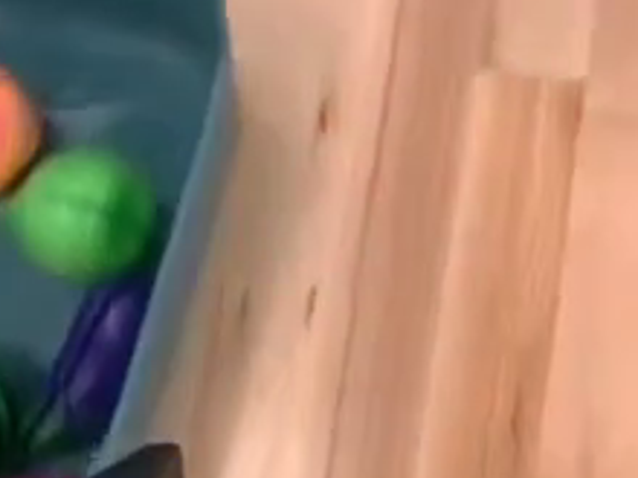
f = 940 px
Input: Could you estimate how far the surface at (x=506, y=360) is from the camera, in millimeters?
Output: It's roughly 356 mm from the lens.
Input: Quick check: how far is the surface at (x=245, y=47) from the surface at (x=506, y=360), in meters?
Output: It's about 0.170 m.
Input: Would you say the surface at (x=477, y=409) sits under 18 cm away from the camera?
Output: No
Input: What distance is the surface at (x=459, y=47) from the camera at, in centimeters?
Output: That's 39.3 cm.
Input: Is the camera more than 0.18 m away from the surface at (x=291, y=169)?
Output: Yes
